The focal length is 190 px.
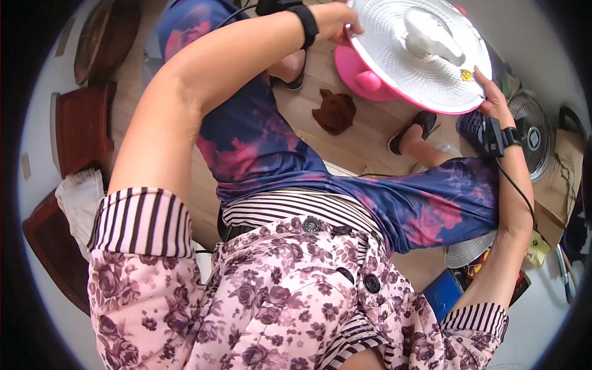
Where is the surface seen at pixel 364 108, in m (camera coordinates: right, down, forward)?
(0.195, -0.260, 0.600)

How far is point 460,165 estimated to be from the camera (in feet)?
1.036

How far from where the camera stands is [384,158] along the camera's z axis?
67.0cm

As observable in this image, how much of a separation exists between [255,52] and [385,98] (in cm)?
54.1

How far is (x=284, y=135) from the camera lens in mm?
328

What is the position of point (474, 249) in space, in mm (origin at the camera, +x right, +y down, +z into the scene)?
(744, 296, 566)

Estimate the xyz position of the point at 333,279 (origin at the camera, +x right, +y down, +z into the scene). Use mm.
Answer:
(20, 76, 137)

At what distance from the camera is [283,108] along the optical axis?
607mm

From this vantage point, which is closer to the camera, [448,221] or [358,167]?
[448,221]

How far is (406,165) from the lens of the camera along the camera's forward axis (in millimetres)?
671

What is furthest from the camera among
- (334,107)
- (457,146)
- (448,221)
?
(457,146)

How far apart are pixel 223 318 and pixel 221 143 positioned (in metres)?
0.228

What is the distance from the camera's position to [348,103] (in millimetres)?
568

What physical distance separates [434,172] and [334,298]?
0.397m

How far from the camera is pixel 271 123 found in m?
0.299

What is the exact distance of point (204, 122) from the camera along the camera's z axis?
0.713ft

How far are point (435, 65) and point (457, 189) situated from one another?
0.277 m

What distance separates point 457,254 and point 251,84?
0.938 meters

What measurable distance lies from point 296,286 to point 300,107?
0.594 m

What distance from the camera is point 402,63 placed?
29.9 cm

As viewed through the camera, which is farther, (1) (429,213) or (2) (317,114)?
(2) (317,114)

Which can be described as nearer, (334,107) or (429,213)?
(429,213)

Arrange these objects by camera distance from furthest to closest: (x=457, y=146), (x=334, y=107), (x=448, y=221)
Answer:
(x=457, y=146) > (x=334, y=107) > (x=448, y=221)
